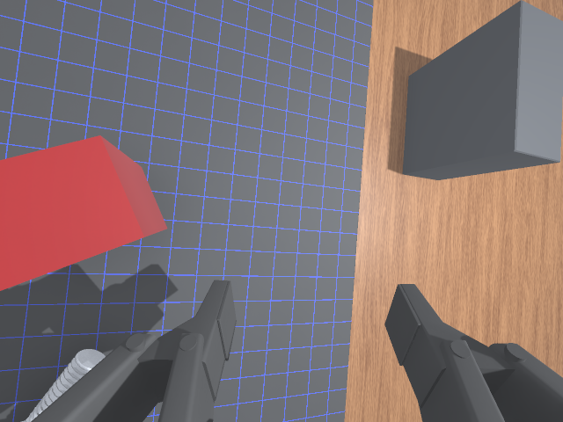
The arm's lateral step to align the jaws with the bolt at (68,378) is 14.0 cm to the left.
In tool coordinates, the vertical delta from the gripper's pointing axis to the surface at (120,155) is 4.1 cm up.
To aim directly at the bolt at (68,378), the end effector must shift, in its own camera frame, down.
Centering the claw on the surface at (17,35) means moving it 18.8 cm to the left and 9.9 cm up.
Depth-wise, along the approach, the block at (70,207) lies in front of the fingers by 2.3 cm.
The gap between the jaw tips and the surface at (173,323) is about 13.8 cm.
